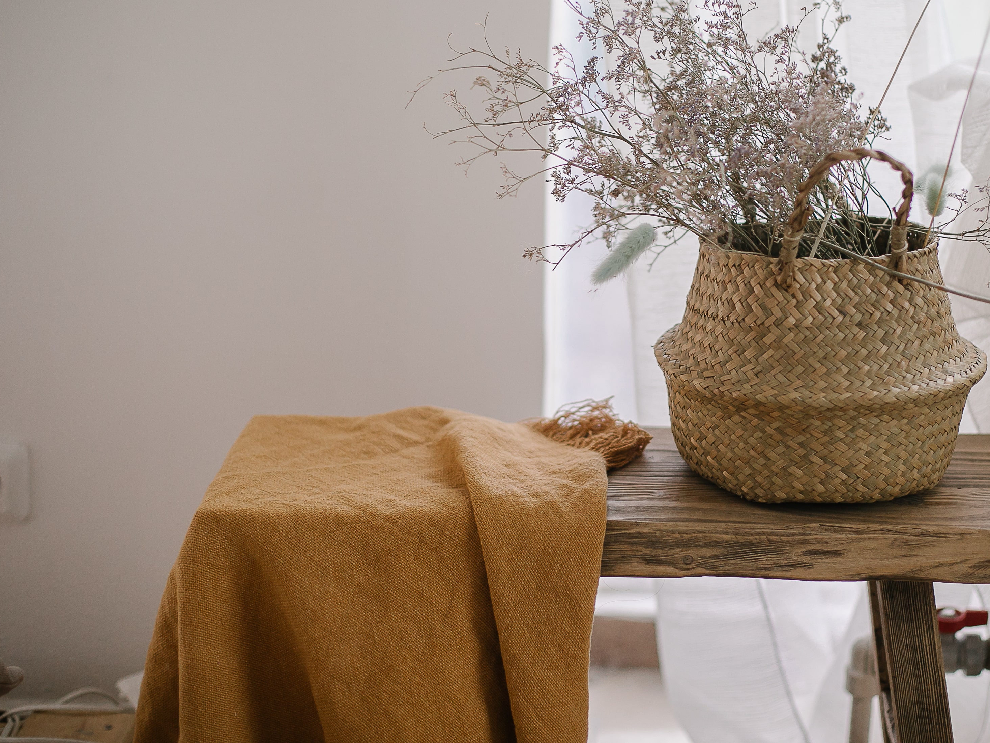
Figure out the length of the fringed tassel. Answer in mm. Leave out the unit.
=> 111
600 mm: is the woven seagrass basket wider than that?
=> no
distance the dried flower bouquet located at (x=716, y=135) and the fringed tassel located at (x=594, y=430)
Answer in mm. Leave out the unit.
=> 308
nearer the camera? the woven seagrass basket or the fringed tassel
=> woven seagrass basket
